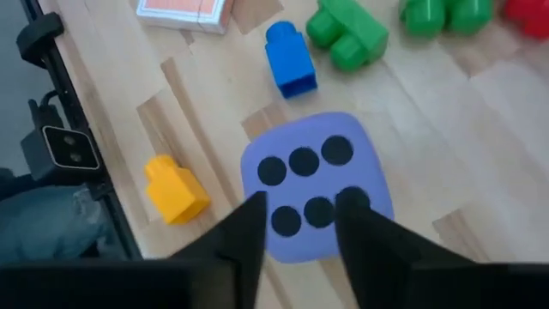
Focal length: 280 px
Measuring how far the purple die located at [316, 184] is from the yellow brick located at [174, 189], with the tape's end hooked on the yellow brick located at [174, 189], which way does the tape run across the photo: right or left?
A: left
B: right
B
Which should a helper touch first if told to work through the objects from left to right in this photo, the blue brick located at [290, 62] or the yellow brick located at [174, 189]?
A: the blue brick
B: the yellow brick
B
